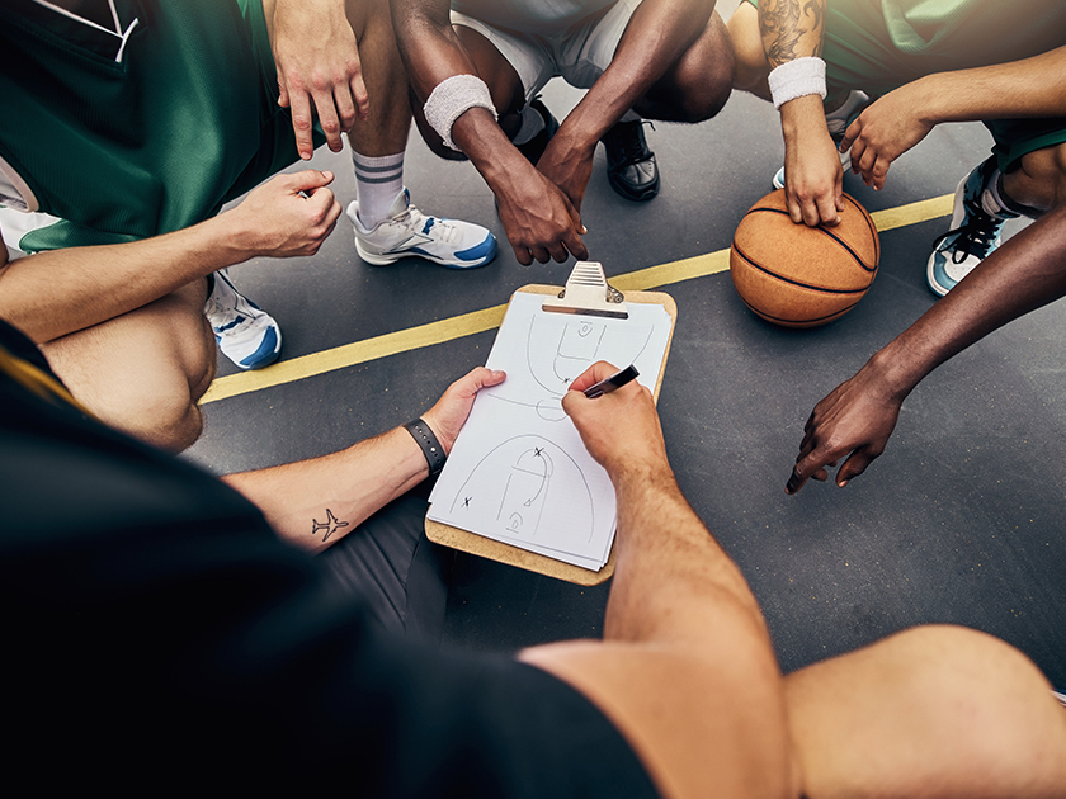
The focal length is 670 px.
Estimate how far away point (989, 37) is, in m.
0.96
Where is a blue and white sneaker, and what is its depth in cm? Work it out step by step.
Position in the image: (420, 237)
Opposite edges: (352, 228), (495, 247)
Apparent size = √((495 − 352)² + (247 − 228)²) = 144 px
Real size ≈ 25.6 cm
Distance from the camera = focal length × real size / apparent size = 670 × 25.6 / 144 = 119.1 cm
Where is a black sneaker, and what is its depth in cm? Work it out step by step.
Position in the image: (966, 231)
Opposite edges: (940, 294), (995, 156)
Apparent size = √((995 − 940)² + (294 − 156)²) = 149 px
Real size ≈ 24.0 cm
Distance from the camera = focal length × real size / apparent size = 670 × 24.0 / 149 = 107.9 cm
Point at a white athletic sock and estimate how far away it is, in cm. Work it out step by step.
Position in the image: (377, 185)
Opposite edges: (367, 228), (382, 155)
Apparent size = √((382 − 367)² + (228 − 155)²) = 75 px
Real size ≈ 12.5 cm
Distance from the camera = focal length × real size / apparent size = 670 × 12.5 / 75 = 111.7 cm
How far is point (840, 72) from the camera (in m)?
1.11
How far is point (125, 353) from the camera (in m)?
0.83
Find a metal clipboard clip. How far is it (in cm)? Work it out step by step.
Position in the image: (589, 293)
Opposite edges: (542, 302), (625, 298)
Apparent size = √((625 − 542)² + (302 − 298)²) = 83 px
Real size ≈ 10.3 cm
Distance from the camera = focal length × real size / apparent size = 670 × 10.3 / 83 = 83.1 cm
